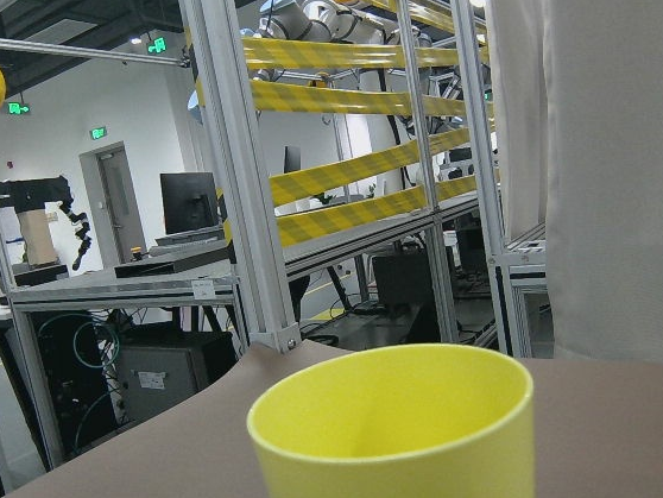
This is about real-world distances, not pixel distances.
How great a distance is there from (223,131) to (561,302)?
51.9 centimetres

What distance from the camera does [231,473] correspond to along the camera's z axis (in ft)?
1.481

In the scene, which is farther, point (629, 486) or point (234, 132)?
point (234, 132)

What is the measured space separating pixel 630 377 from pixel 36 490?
1.613 ft

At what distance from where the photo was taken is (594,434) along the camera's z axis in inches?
15.09

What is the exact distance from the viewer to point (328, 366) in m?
0.179

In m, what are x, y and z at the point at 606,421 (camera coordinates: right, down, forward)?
(0.197, 0.124, 0.396)

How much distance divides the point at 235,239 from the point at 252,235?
0.021 metres

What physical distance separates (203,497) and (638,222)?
591mm

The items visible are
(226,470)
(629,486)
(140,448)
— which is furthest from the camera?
(140,448)

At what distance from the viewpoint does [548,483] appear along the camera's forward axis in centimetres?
34.0

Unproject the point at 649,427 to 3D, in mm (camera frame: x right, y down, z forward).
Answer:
(219, 123, 379)

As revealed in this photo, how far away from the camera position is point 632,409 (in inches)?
15.96

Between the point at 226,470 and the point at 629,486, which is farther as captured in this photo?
the point at 226,470

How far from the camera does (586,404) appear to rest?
425 mm

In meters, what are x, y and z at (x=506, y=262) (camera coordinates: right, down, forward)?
(0.311, 0.023, 1.003)

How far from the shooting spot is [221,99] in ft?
2.257

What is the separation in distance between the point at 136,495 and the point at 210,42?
0.489 m

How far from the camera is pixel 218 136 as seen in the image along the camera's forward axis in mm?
696

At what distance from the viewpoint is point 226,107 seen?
692 millimetres

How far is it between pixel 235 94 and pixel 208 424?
14.86 inches

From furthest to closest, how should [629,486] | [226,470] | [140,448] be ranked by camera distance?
[140,448] → [226,470] → [629,486]
